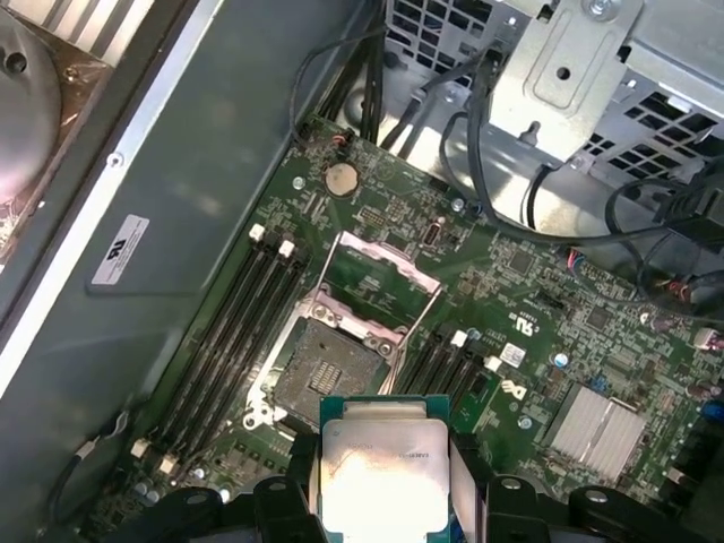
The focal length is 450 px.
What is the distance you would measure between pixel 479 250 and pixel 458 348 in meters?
0.063

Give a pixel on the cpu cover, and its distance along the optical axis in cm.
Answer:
(382, 275), 28.1 cm

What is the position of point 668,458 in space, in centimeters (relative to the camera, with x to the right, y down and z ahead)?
(18.9, 11.1, 27.1)

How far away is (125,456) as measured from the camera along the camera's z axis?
0.281 m

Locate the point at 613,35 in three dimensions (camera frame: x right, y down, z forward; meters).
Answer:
(0.114, -0.108, 0.199)

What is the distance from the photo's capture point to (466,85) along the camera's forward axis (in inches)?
11.19

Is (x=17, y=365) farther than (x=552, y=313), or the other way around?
(x=552, y=313)

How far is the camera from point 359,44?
0.300m

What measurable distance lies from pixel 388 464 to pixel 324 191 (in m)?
0.180

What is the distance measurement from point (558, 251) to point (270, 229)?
0.180m

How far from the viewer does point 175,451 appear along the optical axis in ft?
0.884

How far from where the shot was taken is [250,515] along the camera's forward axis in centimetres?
10.4

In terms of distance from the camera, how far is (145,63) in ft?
0.443

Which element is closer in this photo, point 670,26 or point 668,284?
point 670,26

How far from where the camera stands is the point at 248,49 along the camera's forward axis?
0.175 metres

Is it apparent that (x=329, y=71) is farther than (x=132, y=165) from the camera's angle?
Yes

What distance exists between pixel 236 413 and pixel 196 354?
0.045 m

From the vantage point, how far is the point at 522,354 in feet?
0.906
